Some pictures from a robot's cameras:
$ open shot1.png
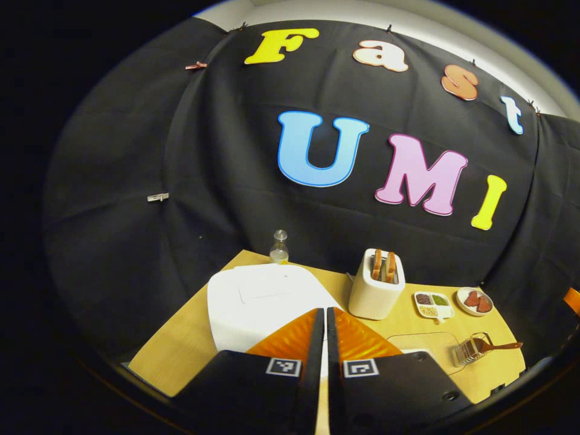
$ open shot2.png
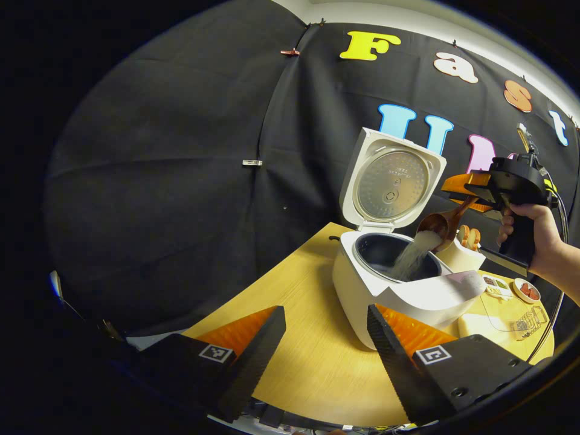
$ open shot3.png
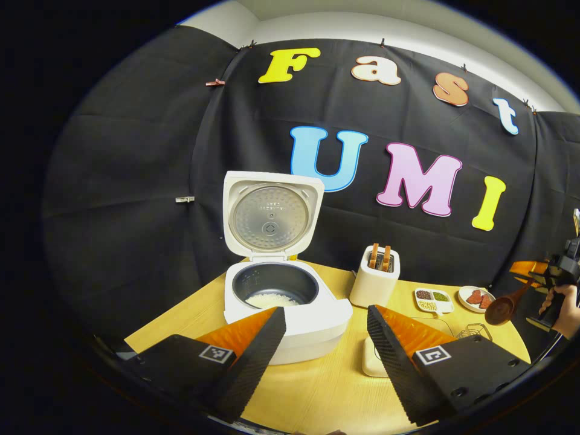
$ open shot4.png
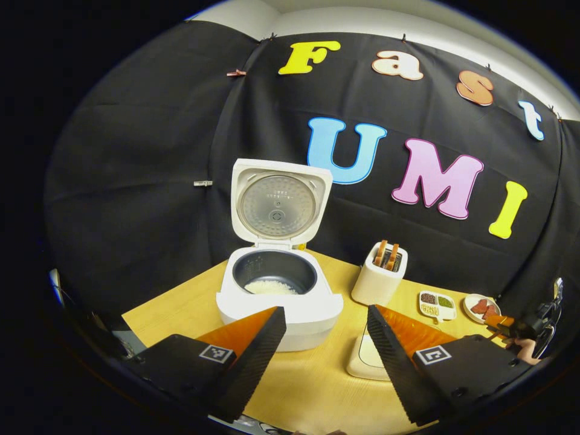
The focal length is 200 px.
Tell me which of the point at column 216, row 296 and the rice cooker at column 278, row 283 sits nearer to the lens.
The point at column 216, row 296

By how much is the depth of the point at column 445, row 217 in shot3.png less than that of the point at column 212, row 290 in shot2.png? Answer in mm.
255 mm

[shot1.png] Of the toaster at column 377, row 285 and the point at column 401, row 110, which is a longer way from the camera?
The point at column 401, row 110

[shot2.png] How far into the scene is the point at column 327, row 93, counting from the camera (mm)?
About 682 mm

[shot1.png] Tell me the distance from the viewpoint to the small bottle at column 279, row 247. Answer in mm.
About 602 mm

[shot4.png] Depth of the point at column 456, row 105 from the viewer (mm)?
About 421 mm

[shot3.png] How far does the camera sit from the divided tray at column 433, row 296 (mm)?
About 502 mm

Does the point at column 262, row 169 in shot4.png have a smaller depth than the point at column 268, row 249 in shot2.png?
Yes

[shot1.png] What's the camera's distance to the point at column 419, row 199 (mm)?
About 584 mm

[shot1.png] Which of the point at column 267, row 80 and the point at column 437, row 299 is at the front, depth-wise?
The point at column 437, row 299

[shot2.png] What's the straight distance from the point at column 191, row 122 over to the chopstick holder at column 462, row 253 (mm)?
About 974 mm

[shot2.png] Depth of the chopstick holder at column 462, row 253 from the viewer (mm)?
About 373 mm

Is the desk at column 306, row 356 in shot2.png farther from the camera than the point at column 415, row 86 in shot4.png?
No

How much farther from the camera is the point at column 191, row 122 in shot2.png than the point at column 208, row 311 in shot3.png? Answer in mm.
74 mm

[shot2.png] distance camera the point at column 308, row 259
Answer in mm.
About 544 mm

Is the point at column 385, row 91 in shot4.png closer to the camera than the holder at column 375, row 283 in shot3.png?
No

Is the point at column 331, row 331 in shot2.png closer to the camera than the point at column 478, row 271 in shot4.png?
Yes

